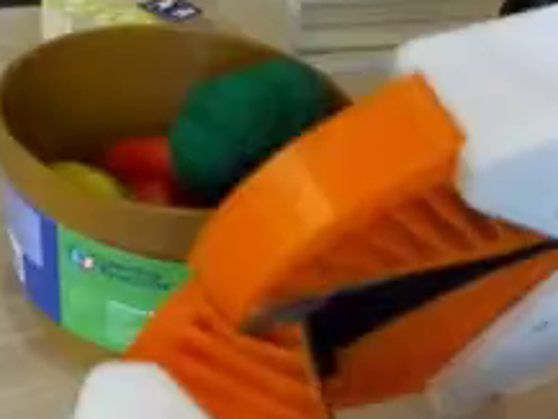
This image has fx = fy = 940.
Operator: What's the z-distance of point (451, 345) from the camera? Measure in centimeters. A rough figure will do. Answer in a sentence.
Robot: The distance from the camera to point (451, 345) is 22 cm.
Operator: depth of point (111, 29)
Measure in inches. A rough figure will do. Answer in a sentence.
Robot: From where the picture was taken, point (111, 29) is about 16 in away.
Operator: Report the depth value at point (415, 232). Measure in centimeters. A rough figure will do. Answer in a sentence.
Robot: The camera is separated from point (415, 232) by 18 cm.
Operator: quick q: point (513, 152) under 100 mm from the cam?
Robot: no
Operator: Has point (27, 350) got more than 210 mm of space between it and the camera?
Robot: yes
